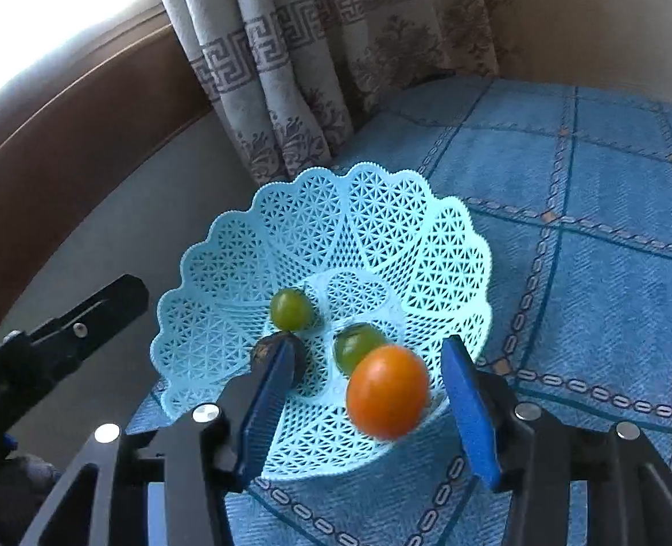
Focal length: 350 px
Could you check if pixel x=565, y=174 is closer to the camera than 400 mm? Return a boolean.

True

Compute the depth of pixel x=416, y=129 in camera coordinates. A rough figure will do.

Depth: 14 in.

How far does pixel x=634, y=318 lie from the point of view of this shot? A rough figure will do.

6 in or so.

